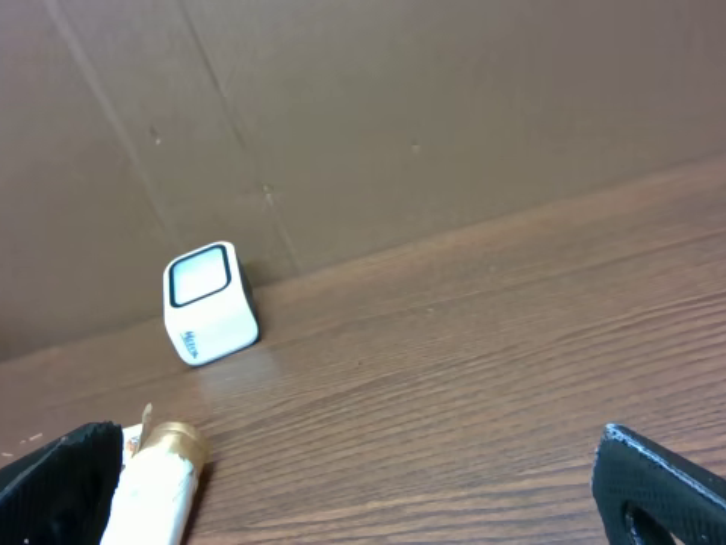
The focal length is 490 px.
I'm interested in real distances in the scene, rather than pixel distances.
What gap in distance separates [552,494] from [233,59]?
0.523 meters

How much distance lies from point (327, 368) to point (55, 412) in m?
0.339

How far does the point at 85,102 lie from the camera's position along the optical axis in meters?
0.581

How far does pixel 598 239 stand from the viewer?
0.498 m

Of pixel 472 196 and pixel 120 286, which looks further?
pixel 120 286

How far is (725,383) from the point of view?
0.993ft

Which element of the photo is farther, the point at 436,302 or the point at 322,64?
the point at 322,64

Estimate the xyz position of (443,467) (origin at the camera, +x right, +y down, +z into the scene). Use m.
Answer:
(0.052, 0.125, 0.315)

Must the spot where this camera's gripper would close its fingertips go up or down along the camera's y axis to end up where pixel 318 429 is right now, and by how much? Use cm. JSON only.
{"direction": "down", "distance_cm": 8.9}

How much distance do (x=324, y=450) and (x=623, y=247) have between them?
33.7 centimetres

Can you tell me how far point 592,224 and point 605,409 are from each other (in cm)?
27.2

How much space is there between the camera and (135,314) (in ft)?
2.350

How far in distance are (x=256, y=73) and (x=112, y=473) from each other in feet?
1.773

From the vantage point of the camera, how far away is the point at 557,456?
0.296m

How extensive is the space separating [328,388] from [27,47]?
0.525 metres

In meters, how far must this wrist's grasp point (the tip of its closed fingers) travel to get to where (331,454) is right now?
0.279

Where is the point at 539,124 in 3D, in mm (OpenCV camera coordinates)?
(203, -170, 568)

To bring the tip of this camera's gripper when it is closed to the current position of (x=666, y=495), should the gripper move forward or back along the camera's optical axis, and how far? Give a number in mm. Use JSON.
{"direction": "back", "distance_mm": 21}

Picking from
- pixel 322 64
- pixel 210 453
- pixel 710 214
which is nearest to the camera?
pixel 210 453

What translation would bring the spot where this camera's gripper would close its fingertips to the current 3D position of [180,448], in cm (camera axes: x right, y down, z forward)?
(-13.4, 9.7, 26.6)

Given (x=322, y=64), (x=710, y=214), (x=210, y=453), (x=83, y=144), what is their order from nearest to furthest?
(x=210, y=453)
(x=710, y=214)
(x=322, y=64)
(x=83, y=144)

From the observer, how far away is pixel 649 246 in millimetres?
460

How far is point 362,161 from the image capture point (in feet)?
1.959

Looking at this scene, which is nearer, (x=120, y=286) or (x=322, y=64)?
(x=322, y=64)

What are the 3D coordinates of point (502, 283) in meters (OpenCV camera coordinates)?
(0.137, 0.011, 0.485)

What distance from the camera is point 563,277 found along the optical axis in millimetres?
459

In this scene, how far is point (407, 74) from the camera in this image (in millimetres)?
550
